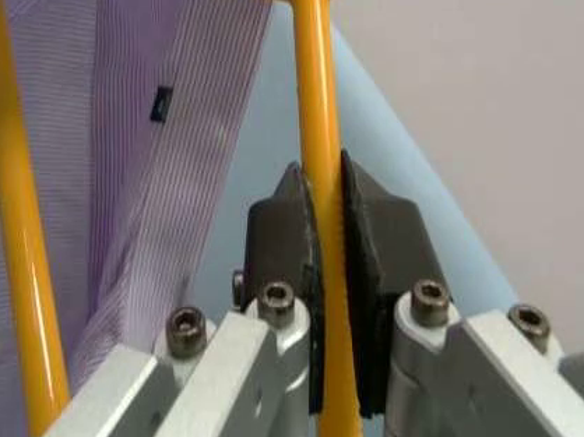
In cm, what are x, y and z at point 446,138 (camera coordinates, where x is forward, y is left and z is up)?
(55.7, -18.8, 7.3)

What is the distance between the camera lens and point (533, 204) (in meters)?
0.534

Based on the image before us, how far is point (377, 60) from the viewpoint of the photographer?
579mm

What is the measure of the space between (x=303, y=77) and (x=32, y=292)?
0.310 feet

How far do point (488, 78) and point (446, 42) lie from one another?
0.196ft

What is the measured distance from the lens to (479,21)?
54.8 centimetres

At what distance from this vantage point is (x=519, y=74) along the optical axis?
53.7 cm

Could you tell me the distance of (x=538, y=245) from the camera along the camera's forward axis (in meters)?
0.533

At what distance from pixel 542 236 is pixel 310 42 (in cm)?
48.7

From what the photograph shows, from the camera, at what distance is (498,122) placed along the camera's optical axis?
0.543m

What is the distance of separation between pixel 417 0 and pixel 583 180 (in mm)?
250

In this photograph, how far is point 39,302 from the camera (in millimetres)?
134

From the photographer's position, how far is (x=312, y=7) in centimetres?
14.2

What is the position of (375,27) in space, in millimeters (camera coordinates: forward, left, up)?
(581, -106, 184)

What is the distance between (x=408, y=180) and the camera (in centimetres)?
46.1

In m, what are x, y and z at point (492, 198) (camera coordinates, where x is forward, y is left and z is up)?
(0.544, -0.238, 0.017)
